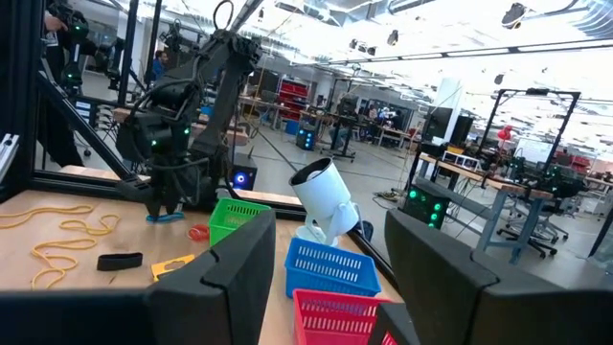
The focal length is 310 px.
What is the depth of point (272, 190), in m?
3.079
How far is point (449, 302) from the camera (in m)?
0.069
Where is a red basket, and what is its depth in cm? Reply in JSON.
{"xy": [335, 316], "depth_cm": 43.4}
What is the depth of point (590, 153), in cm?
367.1
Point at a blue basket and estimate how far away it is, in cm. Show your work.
Position in the image: (318, 262)
Opposite edges: (285, 267), (375, 266)
Apparent size = √((375 − 285)² + (267 − 266)²) = 90 px
Actual size ≈ 15.9 cm
Depth = focal length × actual size / apparent size = 310 × 15.9 / 90 = 54.8 cm
